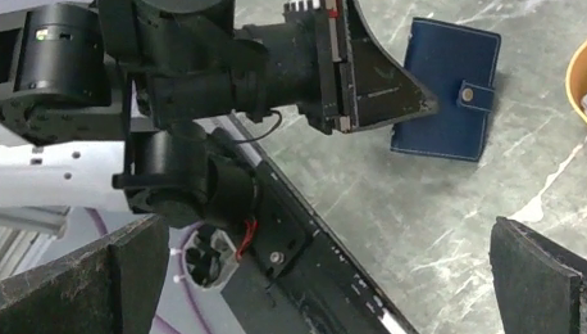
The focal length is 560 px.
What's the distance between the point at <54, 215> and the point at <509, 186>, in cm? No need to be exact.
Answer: Roughly 63 cm in a straight line.
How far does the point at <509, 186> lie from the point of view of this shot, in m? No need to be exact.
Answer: Depth: 0.42 m.
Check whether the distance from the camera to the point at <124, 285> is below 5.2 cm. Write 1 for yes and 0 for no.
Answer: 0
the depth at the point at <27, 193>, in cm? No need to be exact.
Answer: 47 cm, roughly.
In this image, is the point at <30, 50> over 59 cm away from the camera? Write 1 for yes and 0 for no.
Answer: 0
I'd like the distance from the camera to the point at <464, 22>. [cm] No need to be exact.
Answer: Roughly 48 cm from the viewpoint.
